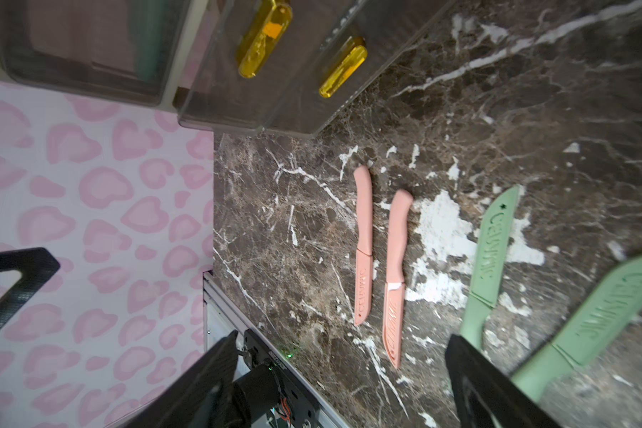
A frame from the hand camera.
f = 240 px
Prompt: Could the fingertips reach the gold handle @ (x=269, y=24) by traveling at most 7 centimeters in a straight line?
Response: No.

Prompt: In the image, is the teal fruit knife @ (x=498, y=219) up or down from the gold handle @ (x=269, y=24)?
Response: Down.

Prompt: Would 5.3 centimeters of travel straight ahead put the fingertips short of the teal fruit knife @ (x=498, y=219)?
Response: Yes.

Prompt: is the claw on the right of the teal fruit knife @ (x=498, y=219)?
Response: No.

